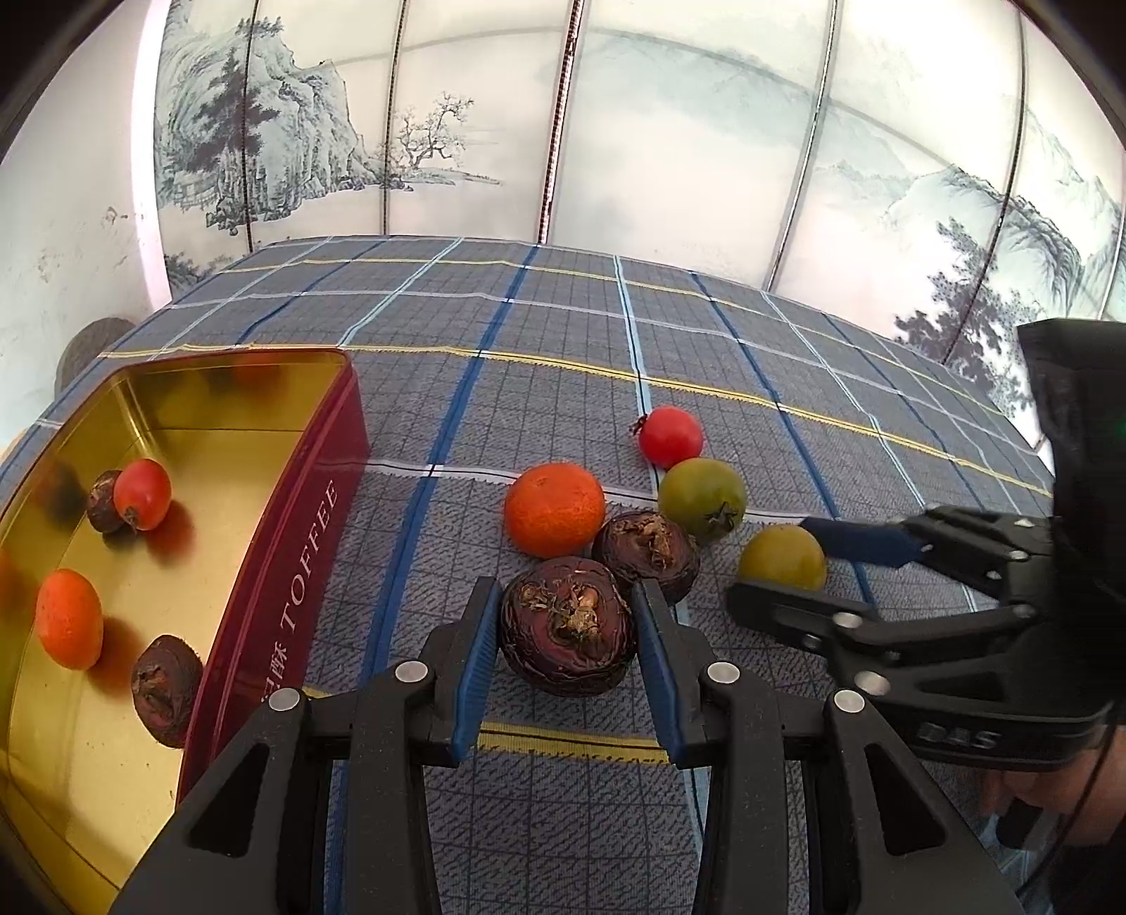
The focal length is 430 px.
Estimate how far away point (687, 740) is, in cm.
6.0
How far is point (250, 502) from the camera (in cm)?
15.8
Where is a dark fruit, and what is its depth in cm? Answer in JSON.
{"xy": [568, 640], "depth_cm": 9.7}
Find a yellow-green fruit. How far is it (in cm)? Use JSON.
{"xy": [783, 554], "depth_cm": 14.0}
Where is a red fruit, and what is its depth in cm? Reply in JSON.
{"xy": [670, 436], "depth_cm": 19.8}
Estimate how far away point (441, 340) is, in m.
0.280
